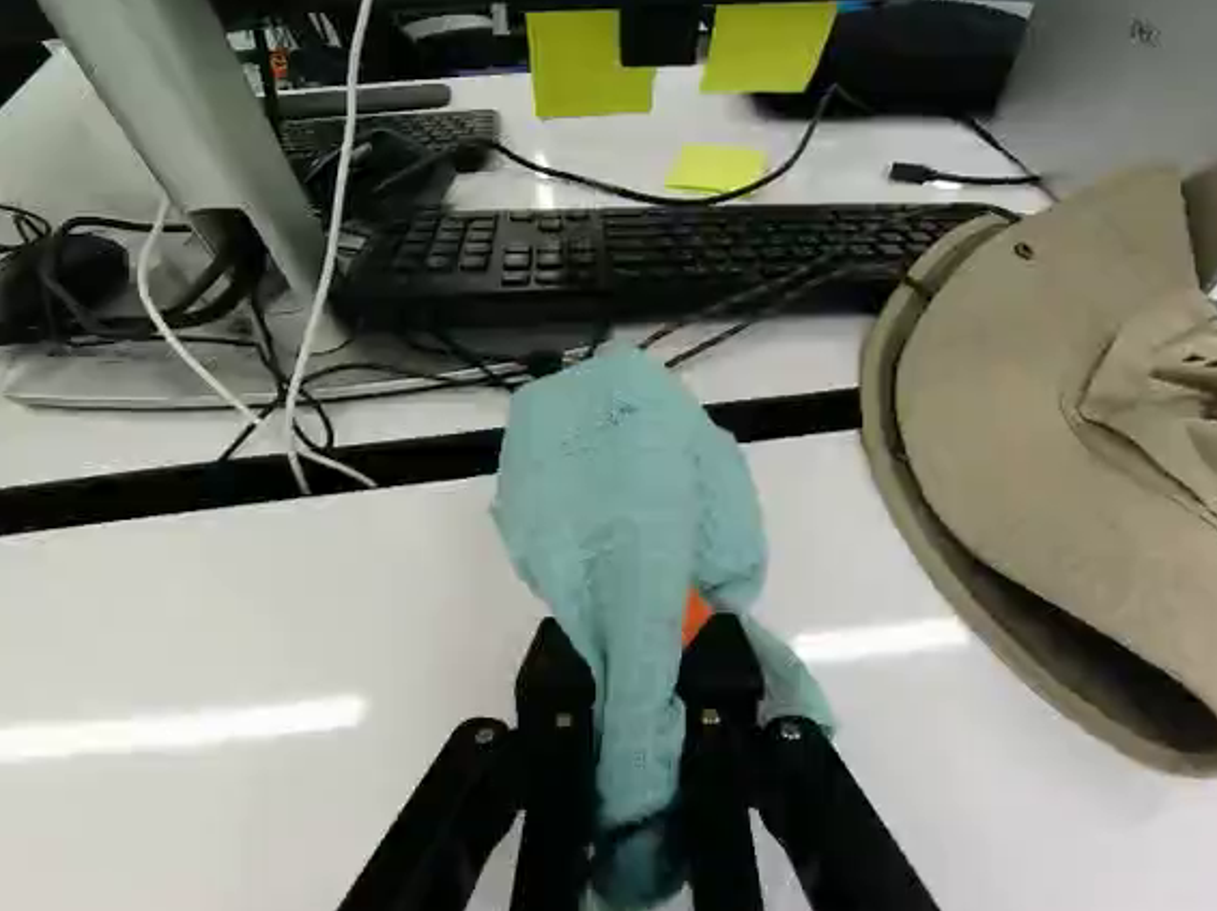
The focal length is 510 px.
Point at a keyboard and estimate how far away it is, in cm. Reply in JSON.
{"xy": [624, 263], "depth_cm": 30.1}
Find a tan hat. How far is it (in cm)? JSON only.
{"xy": [1082, 450], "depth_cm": 22.9}
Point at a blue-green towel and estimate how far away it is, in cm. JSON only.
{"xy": [624, 510], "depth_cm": 12.2}
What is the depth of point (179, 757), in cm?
17.5
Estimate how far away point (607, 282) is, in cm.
28.9
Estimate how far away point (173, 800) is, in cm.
16.7
